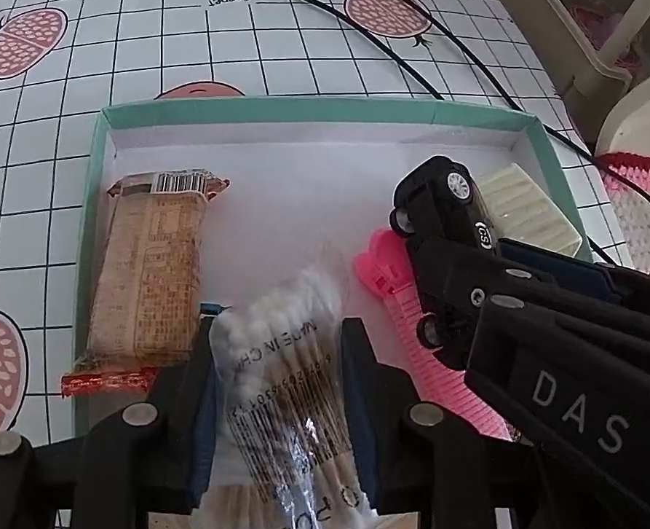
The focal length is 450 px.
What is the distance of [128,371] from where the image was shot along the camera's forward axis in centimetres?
12.9

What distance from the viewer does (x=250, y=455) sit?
0.104 m

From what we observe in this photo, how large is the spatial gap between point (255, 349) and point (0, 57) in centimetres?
28.7

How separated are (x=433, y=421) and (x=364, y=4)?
0.300 meters

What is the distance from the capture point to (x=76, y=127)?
210 mm

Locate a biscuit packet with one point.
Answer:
(150, 269)

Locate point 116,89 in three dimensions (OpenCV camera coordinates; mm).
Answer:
(-120, -99, 223)

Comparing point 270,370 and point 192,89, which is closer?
point 270,370

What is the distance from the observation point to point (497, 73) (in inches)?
11.19

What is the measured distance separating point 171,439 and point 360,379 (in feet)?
0.132

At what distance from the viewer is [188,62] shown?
0.778 feet

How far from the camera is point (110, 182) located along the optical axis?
19.7 cm

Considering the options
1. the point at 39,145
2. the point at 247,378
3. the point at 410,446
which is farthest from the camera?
the point at 39,145

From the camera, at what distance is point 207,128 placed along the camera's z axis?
214 mm

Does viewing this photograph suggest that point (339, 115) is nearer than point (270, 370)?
No

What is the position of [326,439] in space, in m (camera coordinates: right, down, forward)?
(0.001, 0.045, 0.110)

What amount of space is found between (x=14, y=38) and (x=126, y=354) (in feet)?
0.879

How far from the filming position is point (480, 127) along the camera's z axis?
241 mm
